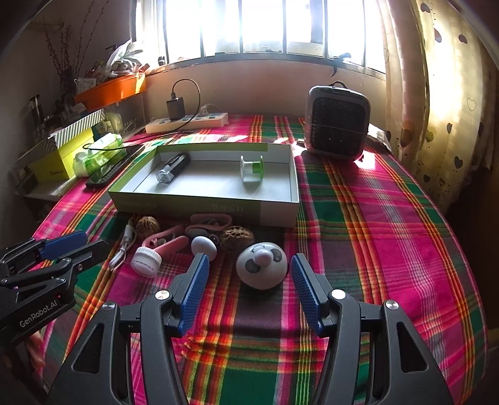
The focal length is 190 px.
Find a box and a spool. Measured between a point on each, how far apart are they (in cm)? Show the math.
Box: at (210, 184), depth ≈ 26.8 cm
Spool: at (252, 170), depth ≈ 25.8 cm
Offset across the image ≈ 6.1 cm
Depth offset = 26.8 − 25.8 = 1.0 cm
Straight-line distance = √(offset across the image² + depth offset²) = √(6.1² + 1.0²) = 6.2 cm
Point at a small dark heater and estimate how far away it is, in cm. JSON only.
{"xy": [336, 113], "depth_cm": 26.4}
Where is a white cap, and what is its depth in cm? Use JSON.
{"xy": [146, 262], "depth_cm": 14.7}
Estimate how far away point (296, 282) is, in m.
0.10
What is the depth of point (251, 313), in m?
0.14
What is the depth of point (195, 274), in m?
0.09
